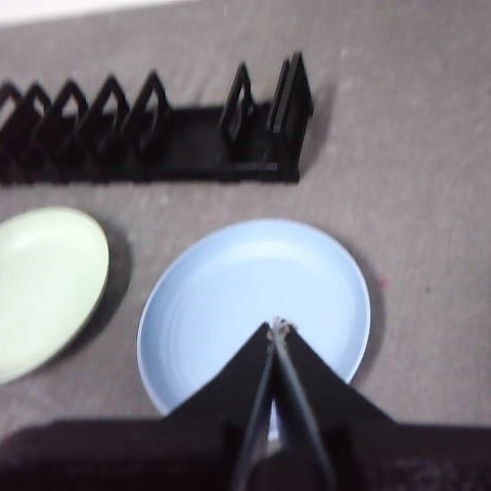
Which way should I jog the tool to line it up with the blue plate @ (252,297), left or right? left
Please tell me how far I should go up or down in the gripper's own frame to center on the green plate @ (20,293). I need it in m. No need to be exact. 0.15 m down
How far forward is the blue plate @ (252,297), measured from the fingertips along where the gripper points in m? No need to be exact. 0.26 m
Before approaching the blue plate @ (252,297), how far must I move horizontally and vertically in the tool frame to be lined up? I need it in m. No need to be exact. 0.03 m left / 0.13 m down
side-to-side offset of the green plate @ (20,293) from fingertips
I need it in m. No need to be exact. 0.27 m left
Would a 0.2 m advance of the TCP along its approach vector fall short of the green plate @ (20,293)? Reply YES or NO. YES
